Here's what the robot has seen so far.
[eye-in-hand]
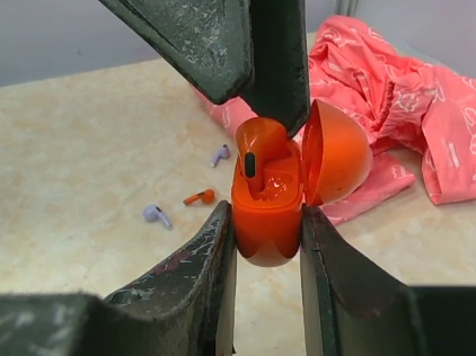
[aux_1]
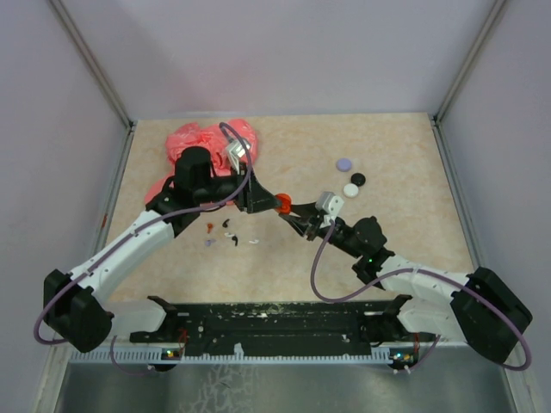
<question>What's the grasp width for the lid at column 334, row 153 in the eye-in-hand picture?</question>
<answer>Best guess: 0.8 inches.</answer>
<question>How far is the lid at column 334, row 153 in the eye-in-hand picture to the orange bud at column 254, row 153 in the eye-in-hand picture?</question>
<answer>Roughly 0.9 inches in a straight line.</answer>
